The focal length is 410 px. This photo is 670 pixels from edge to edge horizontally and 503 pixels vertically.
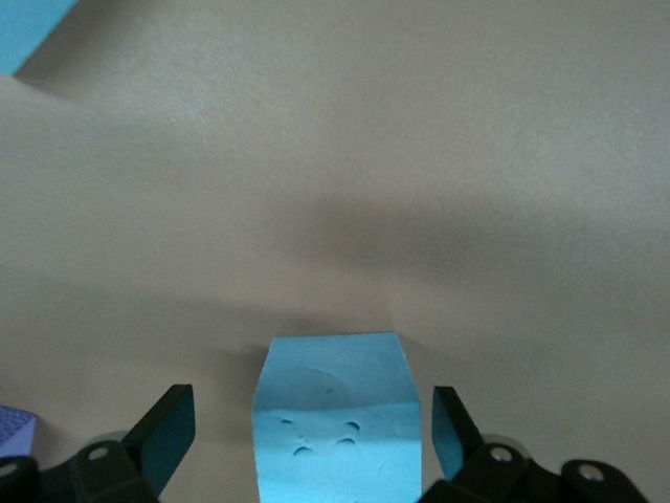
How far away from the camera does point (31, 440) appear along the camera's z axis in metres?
0.210

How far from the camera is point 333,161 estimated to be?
0.586 ft

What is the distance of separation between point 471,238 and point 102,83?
0.575ft

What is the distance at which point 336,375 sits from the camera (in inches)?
6.41

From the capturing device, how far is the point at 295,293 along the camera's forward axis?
0.634 feet

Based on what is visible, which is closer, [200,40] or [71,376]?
[200,40]

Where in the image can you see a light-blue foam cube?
(335, 423)

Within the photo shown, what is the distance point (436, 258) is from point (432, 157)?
46mm

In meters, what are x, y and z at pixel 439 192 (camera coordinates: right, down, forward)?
(0.045, -0.029, 0.182)

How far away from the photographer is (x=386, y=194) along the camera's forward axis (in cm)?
18.2

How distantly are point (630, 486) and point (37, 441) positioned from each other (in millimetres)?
260

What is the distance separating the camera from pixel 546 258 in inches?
7.44

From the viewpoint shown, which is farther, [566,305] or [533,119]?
[566,305]

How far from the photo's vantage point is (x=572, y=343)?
0.655ft

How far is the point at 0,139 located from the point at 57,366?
11.0 cm

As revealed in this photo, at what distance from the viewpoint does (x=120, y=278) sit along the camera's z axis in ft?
0.628

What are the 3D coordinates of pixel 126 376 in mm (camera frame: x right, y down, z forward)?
(-107, 61, 204)

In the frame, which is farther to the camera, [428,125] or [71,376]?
[71,376]
